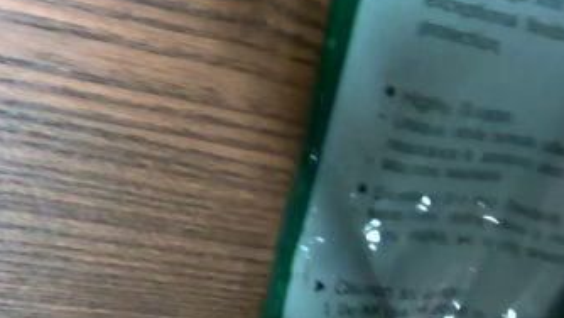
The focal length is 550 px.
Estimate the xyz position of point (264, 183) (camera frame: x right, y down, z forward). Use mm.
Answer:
(-3, 4, 92)

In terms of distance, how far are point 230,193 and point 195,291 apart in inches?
0.79

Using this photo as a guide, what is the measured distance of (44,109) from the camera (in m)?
0.082

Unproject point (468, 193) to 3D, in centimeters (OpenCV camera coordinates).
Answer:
(3.1, 0.6, 8.9)

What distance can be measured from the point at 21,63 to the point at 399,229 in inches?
2.44

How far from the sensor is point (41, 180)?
0.086 m

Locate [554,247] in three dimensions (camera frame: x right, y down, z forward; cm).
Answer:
(4.8, 1.6, 9.3)

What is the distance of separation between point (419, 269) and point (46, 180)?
0.062 m

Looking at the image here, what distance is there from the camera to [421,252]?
0.091 m

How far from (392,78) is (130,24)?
39 millimetres

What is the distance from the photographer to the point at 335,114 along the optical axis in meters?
0.085

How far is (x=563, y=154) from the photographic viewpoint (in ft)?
0.287

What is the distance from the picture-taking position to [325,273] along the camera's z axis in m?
0.092

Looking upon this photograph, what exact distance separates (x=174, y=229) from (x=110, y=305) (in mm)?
18

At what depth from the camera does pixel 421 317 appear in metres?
0.095

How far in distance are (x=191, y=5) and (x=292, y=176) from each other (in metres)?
0.031

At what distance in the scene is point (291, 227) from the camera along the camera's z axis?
9.2cm

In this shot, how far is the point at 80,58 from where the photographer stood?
80 millimetres
